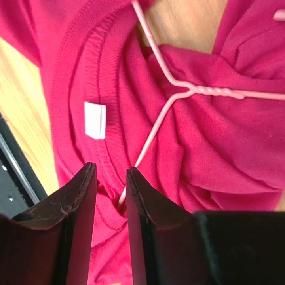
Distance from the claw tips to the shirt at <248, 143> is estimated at 88 millimetres.
